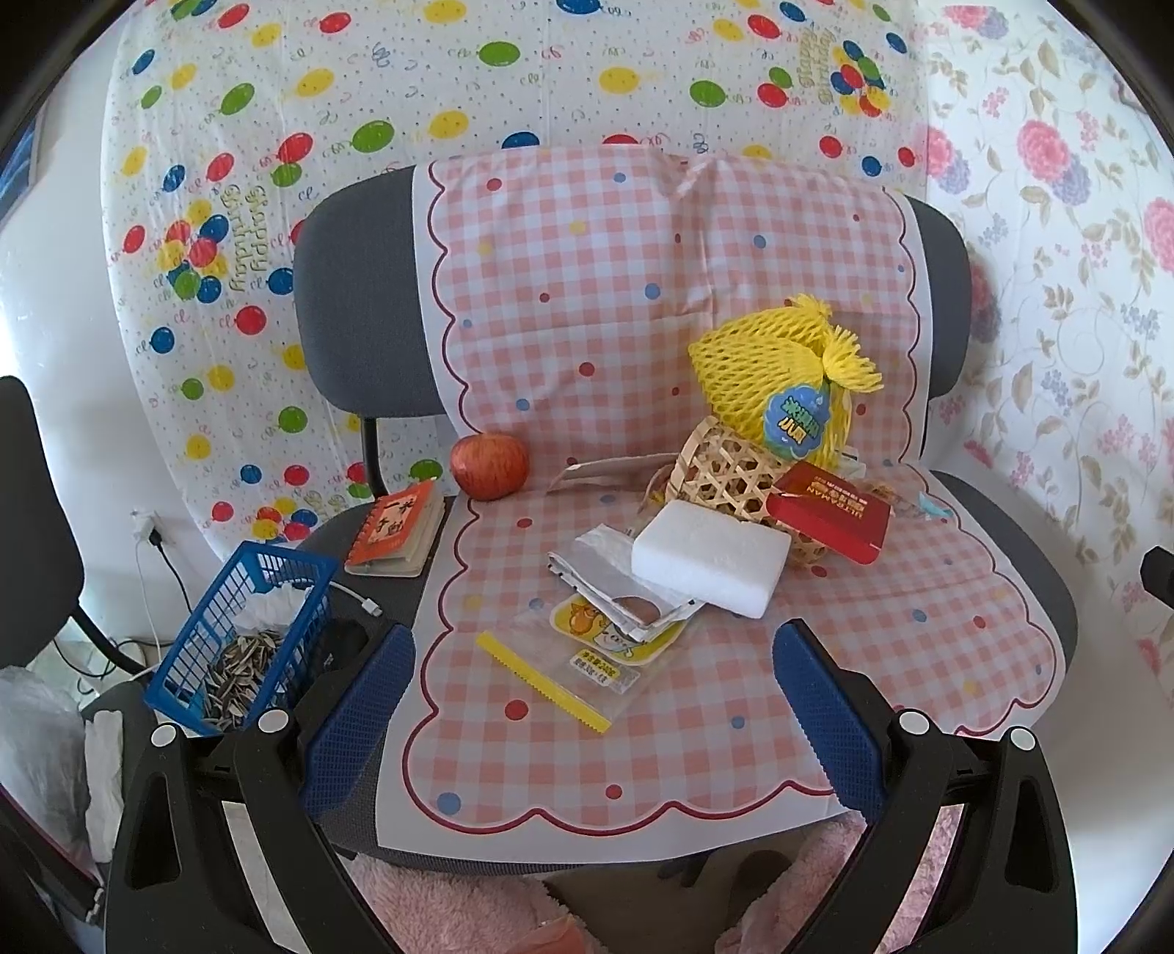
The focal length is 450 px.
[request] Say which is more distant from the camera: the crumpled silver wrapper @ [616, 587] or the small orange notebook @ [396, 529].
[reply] The small orange notebook.
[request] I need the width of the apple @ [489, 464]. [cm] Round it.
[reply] Around 8 cm across.
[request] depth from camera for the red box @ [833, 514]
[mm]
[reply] It's about 249 mm away.
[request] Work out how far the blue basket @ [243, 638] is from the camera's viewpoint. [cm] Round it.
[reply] I'd say 25 cm.
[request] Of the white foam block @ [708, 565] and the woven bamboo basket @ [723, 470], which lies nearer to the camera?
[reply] The white foam block is in front.
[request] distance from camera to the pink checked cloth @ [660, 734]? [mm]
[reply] It's roughly 245 mm from the lens.
